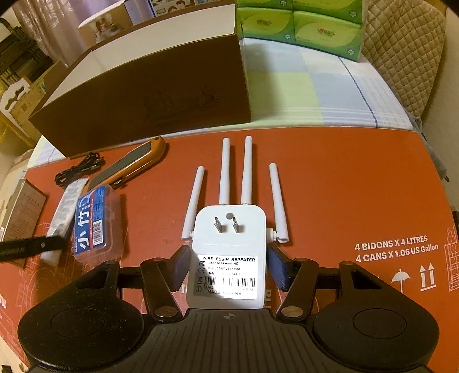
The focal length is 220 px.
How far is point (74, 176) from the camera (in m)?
0.273
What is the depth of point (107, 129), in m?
0.258
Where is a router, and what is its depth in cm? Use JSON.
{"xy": [228, 236], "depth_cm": 13.7}
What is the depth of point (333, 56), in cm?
30.8
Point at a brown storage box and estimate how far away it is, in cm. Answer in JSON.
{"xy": [180, 78], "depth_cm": 19.5}
